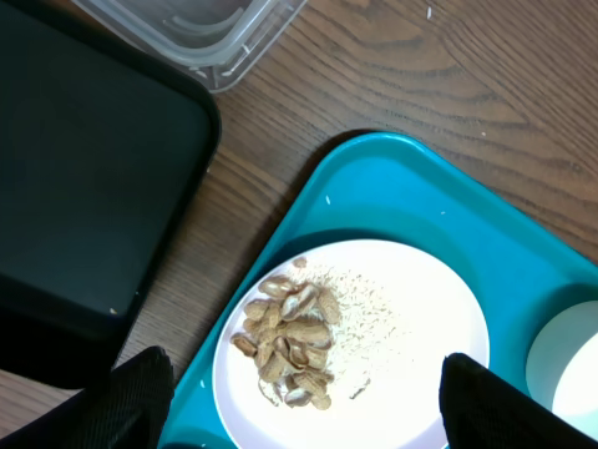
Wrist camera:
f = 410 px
Along the viewing direction, how far away is the spot at (138, 266)?
A) 42.6cm
B) 25.7cm
B
How big is the depth gap between the spot at (349, 114) and the spot at (142, 418)?
A) 37.0cm
B) 17.0cm
B
Which lies at a shorter distance from the camera: the spot at (299, 393) or the spot at (461, 367)?
A) the spot at (461, 367)
B) the spot at (299, 393)
A
How far from the camera would you say the spot at (288, 393) is?
A) 26.1cm
B) 53.4cm
C) 109.1cm
A
Where along the depth axis is the spot at (138, 347), counting from the camera?
A) 55.3cm
B) 27.3cm
B
Estimate the distance that separates the spot at (349, 114) and the spot at (142, 418).
A) 38.3cm
B) 69.8cm
C) 21.0cm
C
Measure the spot at (138, 347) to the spot at (461, 367), straight line.
A) 24.1cm
B) 37.6cm
C) 15.5cm
A
